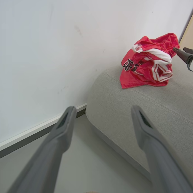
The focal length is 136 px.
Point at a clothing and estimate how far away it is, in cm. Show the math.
Position in the image: (149, 65)
Edges: (121, 62), (171, 59)
Apparent size = √((171 - 121)² + (62 - 59)²) = 50 px
True size ≈ 15.2 cm
Distance from the camera = focal length × true size / apparent size = 136 × 15.2 / 50 = 41.3 cm
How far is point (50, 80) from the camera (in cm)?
49.9
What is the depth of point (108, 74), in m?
0.496
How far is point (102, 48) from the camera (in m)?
0.622
